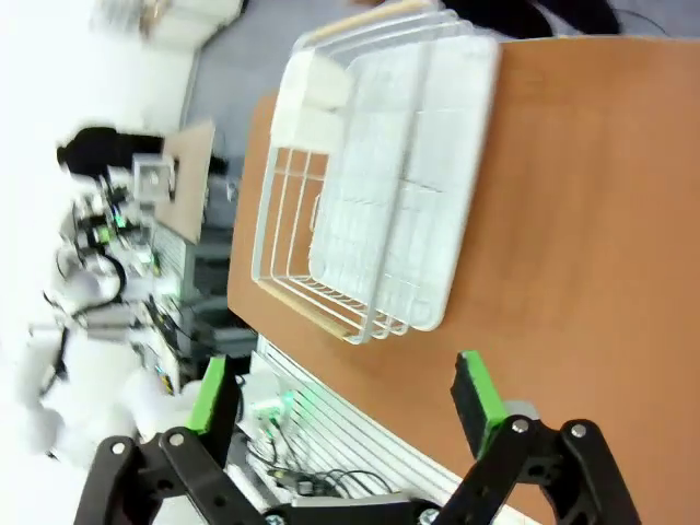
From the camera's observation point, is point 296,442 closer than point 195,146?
Yes

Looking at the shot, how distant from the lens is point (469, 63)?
1.482 ft

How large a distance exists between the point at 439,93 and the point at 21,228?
479.8 centimetres

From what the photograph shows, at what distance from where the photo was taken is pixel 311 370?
775 mm

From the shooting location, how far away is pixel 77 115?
11.371 ft

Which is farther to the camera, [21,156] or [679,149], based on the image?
[21,156]

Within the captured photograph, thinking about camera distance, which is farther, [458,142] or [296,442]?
[296,442]

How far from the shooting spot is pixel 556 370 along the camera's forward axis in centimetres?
39.5

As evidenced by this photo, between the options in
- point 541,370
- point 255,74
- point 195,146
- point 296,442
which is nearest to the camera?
point 541,370

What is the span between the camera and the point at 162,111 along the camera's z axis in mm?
4111

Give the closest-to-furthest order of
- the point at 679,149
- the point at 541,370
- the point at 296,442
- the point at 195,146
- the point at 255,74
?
1. the point at 679,149
2. the point at 541,370
3. the point at 296,442
4. the point at 195,146
5. the point at 255,74

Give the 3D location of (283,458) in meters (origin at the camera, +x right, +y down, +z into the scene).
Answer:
(-0.170, 0.479, 0.921)

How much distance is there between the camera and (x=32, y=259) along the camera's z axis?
3506 mm

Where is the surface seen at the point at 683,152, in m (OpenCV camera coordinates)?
(0.336, -0.119, 0.286)

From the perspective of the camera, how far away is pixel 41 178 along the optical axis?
3.400 meters

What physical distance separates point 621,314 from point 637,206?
0.371 feet

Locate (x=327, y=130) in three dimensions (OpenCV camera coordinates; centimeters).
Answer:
(-3.8, -22.7, 61.9)

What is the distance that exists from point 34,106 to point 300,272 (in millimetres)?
4434

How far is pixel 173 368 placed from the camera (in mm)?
1918

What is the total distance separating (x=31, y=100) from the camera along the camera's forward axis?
3027 mm

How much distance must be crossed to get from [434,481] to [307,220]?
1.909 ft

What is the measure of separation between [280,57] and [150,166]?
4.628ft

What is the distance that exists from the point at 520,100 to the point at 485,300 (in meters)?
0.256
